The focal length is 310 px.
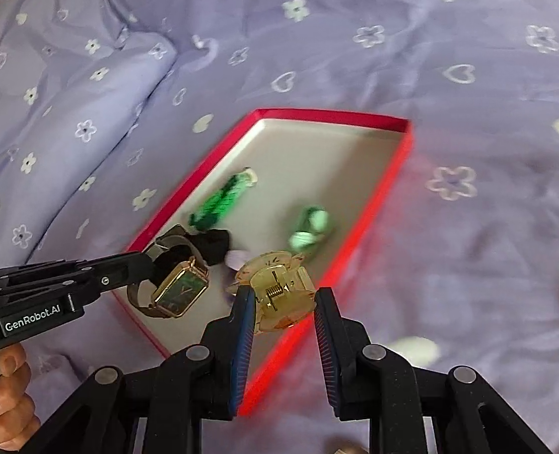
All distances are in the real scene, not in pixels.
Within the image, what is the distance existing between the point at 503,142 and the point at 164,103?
586 mm

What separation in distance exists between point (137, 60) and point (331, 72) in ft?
1.470

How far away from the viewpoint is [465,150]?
236 millimetres

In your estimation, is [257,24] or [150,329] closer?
[150,329]

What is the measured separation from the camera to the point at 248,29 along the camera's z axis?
18.47 inches

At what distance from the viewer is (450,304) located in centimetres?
16.9

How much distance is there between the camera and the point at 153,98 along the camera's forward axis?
1.962ft

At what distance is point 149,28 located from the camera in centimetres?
59.0

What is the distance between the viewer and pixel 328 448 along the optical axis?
139 millimetres

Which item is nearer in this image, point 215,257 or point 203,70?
point 215,257

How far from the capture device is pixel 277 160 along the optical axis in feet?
1.112

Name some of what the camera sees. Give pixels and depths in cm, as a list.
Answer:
- box (404,143): 24.6 cm

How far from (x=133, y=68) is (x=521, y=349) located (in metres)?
0.742

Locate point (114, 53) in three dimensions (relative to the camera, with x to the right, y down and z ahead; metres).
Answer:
(-0.398, -0.413, 0.574)

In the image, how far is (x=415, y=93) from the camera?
0.956ft

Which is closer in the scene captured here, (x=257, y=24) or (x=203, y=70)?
(x=257, y=24)

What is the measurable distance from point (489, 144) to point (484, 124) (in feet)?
0.083

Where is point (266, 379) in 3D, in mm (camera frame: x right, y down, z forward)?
(-8, 97, 178)
